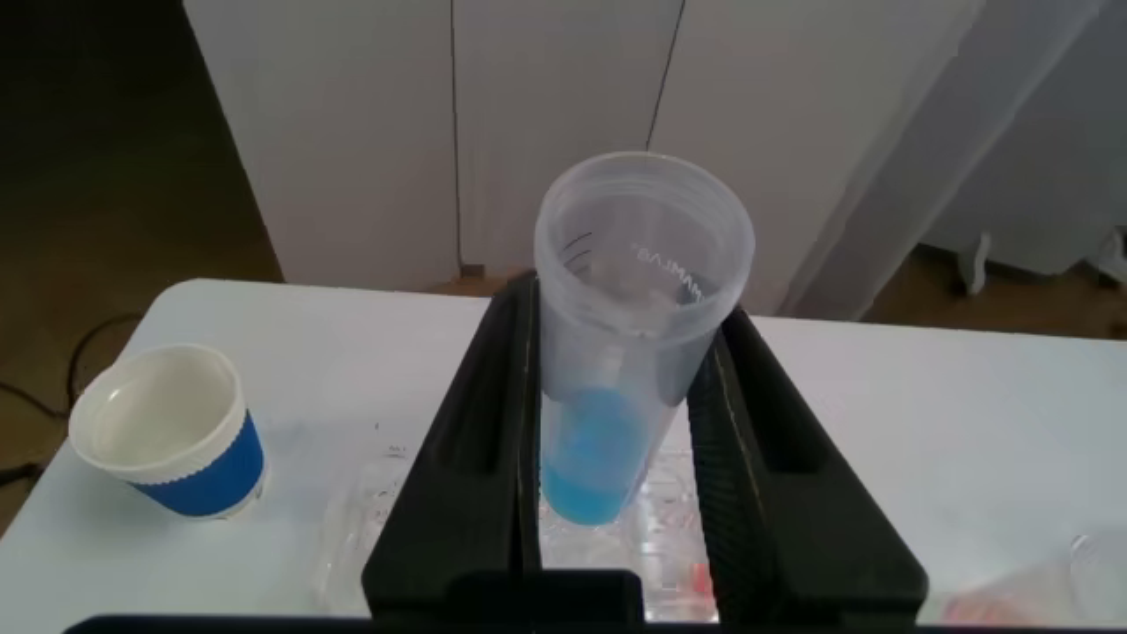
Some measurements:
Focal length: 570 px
How wide does the cup seen at (162,425) measure, in centimetres?

About 10.2cm.

Depth reading at the cup seen at (162,425), in centimetres?

About 29.5cm.

